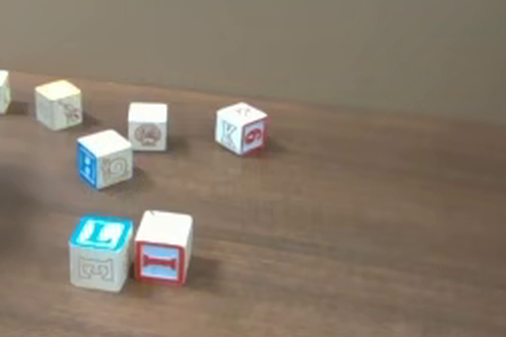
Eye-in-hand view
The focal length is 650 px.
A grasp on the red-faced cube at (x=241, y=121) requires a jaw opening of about 41 mm.
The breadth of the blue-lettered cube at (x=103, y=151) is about 39 mm.
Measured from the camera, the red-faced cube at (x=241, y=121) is 524 mm away.
